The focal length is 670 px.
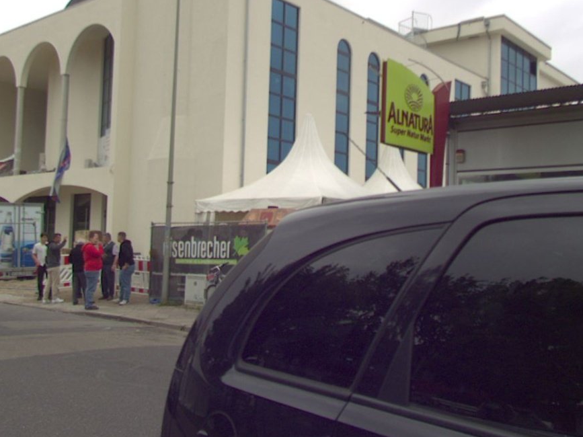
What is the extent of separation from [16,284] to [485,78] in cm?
3032

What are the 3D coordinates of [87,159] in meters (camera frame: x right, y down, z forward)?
(-9.78, -2.76, 31.66)

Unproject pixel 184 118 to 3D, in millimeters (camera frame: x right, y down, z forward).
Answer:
(-4021, -3641, 24889)

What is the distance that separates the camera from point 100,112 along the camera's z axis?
103 ft

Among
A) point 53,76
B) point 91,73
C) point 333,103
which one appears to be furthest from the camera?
point 53,76

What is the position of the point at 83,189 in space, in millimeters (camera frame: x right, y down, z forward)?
(-9837, -1349, 31312)

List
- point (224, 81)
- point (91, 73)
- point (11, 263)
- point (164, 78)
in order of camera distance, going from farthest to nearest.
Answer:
point (91, 73)
point (164, 78)
point (224, 81)
point (11, 263)

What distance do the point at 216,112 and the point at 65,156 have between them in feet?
31.7

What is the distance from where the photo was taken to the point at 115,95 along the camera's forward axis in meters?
26.8

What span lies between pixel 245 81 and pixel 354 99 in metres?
7.20

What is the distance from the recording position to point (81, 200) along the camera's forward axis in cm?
3432

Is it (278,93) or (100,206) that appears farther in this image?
(100,206)

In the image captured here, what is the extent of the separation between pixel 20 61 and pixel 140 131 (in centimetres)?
1022

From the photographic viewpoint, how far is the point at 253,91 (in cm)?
2497

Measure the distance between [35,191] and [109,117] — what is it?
498 cm

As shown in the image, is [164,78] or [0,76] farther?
[0,76]

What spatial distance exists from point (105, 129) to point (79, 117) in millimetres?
1532

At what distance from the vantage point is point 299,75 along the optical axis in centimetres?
2712

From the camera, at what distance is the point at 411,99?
14184mm

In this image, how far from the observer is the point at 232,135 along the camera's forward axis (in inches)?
948

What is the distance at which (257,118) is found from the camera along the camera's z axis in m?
25.1

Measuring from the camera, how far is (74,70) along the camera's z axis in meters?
32.5

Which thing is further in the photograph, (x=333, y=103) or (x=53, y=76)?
(x=53, y=76)
